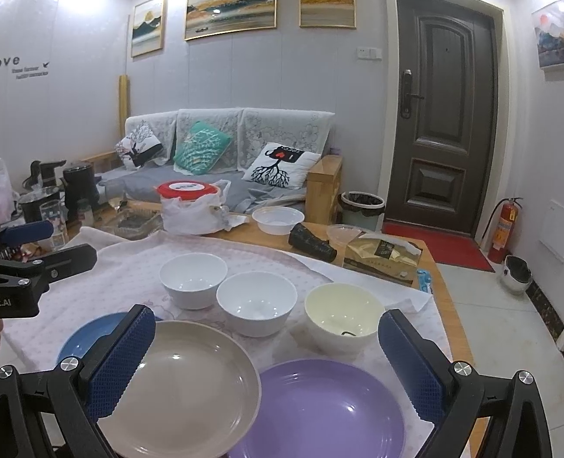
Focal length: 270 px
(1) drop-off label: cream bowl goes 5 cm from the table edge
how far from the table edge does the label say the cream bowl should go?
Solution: the label says it should go 5 cm from the table edge.
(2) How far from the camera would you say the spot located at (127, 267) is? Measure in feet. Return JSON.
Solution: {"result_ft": 1.7}
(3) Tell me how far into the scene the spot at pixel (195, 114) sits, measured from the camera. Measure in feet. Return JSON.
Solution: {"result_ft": 6.2}
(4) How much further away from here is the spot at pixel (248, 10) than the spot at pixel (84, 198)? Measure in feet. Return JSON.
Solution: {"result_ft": 2.6}
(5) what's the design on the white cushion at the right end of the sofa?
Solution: a black tree with roots and a cup
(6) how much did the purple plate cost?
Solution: i can't tell the price of the purple plate from the photo.
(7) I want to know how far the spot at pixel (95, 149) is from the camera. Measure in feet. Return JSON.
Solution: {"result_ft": 6.2}
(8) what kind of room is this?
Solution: it looks like a living room, with a sofa along the wall and a front-style door.
